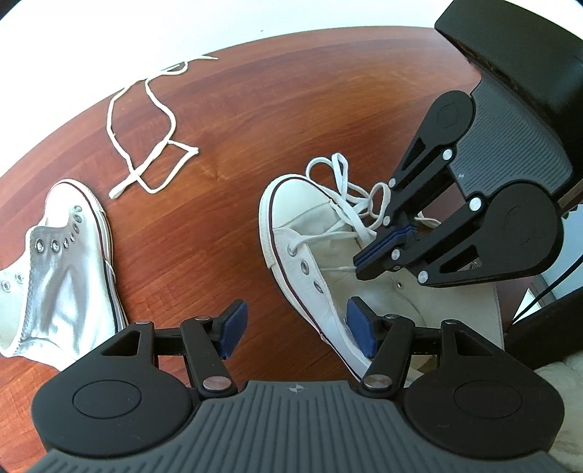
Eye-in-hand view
Question: Estimate the real-world distance between the point at (321, 378) and the point at (337, 8). I need it in mm. Reply in plain English.
Answer: The segment joining the point at (321, 378) and the point at (337, 8) has a length of 803 mm.

Question: which of the point at (407, 129) and the point at (321, 378) does the camera see from farther away
Reply in plain English.
Answer: Between the point at (407, 129) and the point at (321, 378), the object deeper in the scene is the point at (407, 129).

Question: Which one is deeper in the image, the point at (251, 222) or the point at (170, 85)? Reply in plain English.
Answer: Of the point at (170, 85) and the point at (251, 222), the one with the larger depth is the point at (170, 85).

Question: Give me the range from the camera to the point at (164, 146). I need it in mm. Reply in plain English.
Answer: The camera depth at the point at (164, 146) is 321 mm.

